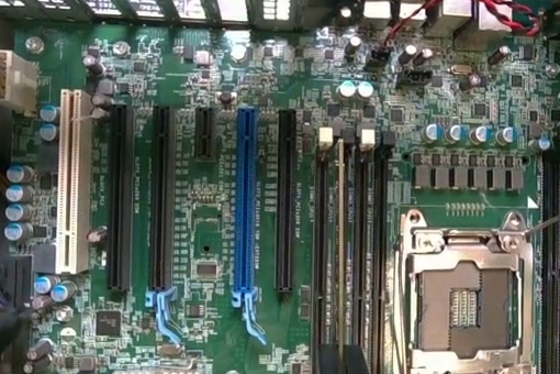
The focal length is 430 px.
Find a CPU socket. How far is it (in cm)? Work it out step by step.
Location: (463, 306)
Edge pixels: (394, 304), (533, 309)
Apparent size = √((533 − 394)² + (309 − 304)²) = 139 px
True size ≈ 7.7 cm
Distance = focal length × true size / apparent size = 430 × 7.7 / 139 = 23.8 cm
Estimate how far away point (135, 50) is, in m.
0.219
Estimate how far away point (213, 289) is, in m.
0.220
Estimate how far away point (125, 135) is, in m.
0.210
